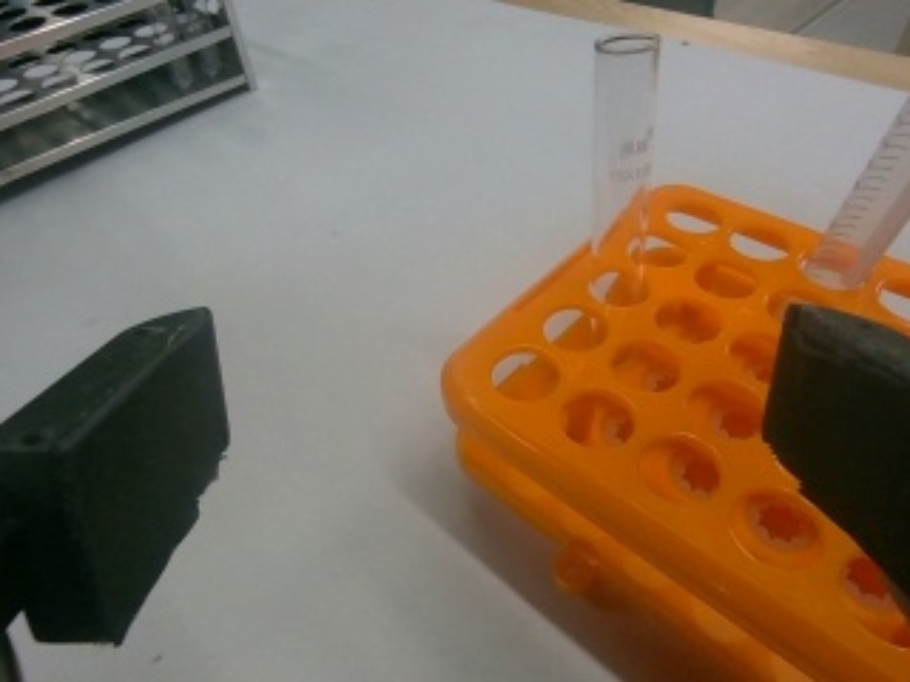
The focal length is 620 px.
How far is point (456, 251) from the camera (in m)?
0.280
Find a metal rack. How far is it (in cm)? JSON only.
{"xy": [1, 83], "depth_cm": 33.7}
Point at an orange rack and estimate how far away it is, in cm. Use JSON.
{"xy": [604, 387], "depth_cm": 15.8}
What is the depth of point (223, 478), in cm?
20.6
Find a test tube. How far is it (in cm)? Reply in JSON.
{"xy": [627, 52], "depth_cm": 14.2}
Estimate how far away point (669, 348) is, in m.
0.165
